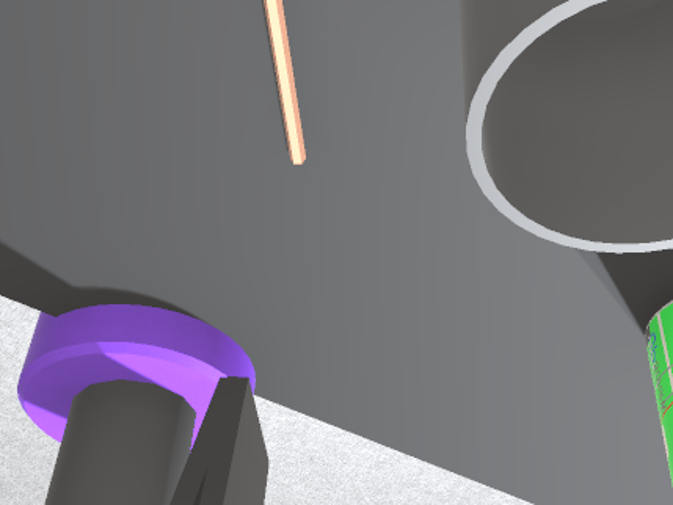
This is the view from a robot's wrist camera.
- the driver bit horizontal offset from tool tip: left 2.2 inches
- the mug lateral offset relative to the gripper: right 1.7 inches
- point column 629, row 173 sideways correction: right 1.3 inches
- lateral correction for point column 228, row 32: left
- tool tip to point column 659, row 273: 10.2 inches
